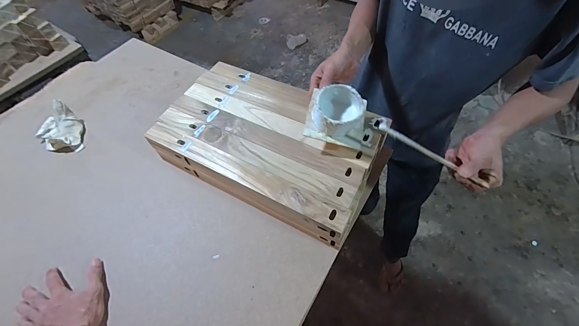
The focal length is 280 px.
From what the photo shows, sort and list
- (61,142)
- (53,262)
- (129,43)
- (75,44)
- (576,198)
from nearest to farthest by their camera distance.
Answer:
(53,262)
(61,142)
(129,43)
(75,44)
(576,198)

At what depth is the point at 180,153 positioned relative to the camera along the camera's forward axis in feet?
1.85

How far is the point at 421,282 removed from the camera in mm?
1310

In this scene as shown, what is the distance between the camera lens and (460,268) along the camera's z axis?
1351 mm

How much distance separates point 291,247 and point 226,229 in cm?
13.6

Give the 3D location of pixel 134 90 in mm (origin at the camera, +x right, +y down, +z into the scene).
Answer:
(-443, -205, 793)

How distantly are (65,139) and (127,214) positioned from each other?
275 mm

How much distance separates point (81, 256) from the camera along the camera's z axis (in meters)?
0.55

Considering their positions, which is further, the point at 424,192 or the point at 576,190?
the point at 576,190

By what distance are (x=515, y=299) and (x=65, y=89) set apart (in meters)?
1.95

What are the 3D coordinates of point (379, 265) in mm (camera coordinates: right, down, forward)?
(433, 494, 1348)

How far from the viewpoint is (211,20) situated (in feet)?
8.14

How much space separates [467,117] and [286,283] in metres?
1.93

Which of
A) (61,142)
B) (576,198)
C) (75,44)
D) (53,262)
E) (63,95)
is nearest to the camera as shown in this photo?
(53,262)

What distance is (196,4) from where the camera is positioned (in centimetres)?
240.6

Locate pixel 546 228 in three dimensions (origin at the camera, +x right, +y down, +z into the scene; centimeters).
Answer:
(132.6, 33.6, 143.9)

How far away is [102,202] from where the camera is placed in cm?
62.3

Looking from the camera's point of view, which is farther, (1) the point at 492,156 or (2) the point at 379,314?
(2) the point at 379,314

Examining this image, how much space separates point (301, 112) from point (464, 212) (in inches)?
52.48

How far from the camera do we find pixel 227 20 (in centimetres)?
249.6

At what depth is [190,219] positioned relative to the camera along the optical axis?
1.883 feet

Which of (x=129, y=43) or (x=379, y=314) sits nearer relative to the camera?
(x=129, y=43)

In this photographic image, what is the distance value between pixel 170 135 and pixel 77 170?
277 millimetres
